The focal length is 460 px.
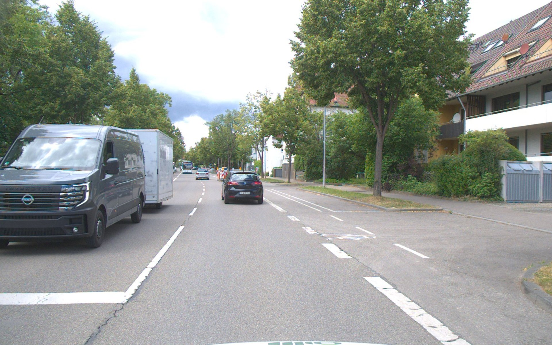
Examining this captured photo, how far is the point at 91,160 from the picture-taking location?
417 inches

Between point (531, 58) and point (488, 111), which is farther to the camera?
point (488, 111)

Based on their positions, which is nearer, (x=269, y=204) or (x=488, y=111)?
(x=269, y=204)

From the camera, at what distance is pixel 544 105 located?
26.1 metres

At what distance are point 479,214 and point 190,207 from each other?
1099 centimetres

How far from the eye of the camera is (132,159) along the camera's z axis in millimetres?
12080

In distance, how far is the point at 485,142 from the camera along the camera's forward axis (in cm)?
2000

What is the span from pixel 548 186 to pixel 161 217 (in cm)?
1575

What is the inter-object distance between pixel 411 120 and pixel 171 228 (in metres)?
20.4

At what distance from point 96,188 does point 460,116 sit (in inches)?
1284

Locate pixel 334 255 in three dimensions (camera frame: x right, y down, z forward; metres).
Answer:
(0.98, 1.48, 8.41)

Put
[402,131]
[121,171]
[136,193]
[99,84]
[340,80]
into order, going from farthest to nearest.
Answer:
1. [99,84]
2. [402,131]
3. [340,80]
4. [136,193]
5. [121,171]

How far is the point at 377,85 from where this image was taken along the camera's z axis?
766 inches

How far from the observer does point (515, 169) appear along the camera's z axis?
1927 centimetres

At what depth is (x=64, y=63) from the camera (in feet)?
97.6

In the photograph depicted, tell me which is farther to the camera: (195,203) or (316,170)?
(316,170)

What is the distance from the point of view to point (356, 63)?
1933 centimetres

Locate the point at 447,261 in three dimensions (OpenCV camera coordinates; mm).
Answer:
(2866, 1505, 7967)

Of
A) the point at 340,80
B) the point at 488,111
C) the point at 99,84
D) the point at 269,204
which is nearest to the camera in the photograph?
the point at 340,80

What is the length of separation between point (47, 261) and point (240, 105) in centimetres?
5624

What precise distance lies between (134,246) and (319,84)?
15391mm

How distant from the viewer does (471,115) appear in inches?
1331

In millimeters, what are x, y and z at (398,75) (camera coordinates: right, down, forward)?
(4785, -3664, 18901)
